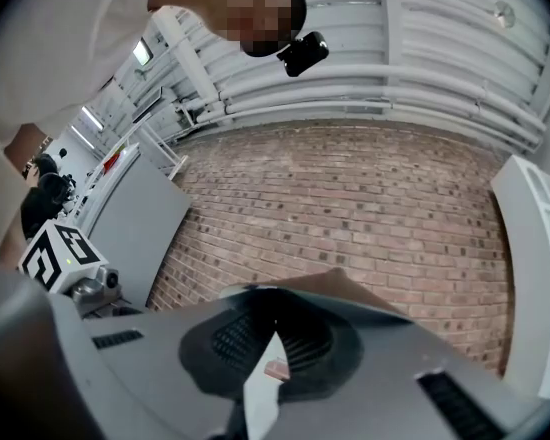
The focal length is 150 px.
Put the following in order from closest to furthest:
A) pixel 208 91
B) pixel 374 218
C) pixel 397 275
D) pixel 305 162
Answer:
pixel 397 275
pixel 374 218
pixel 305 162
pixel 208 91

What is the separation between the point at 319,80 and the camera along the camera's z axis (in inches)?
36.42

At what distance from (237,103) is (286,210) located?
125.9 cm

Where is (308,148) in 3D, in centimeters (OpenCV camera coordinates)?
(25.0, -53.4, 104.5)

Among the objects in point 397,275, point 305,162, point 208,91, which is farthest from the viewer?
point 208,91

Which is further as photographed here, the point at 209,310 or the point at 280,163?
the point at 280,163

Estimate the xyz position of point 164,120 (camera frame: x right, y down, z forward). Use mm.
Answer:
(-1718, -1502, 1758)

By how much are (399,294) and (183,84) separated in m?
3.035

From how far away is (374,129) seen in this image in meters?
0.960

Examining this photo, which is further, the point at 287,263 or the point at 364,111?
the point at 364,111

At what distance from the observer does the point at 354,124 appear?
1048 mm

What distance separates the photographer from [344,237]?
2.273 ft

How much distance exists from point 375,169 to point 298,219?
22.85 inches

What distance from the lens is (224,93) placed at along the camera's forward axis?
116.2cm

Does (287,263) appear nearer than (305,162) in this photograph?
Yes

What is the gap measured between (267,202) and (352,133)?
2.843 feet

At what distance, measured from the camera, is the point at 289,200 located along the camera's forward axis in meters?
0.882

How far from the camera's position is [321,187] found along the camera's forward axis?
85.9 centimetres

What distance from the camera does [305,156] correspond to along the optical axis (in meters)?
1.015

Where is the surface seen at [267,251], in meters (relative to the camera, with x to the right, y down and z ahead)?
(-0.039, 0.164, 0.782)

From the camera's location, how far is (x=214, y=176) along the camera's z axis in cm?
124.0

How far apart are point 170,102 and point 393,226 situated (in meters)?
2.855

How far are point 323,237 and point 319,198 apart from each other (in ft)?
0.763
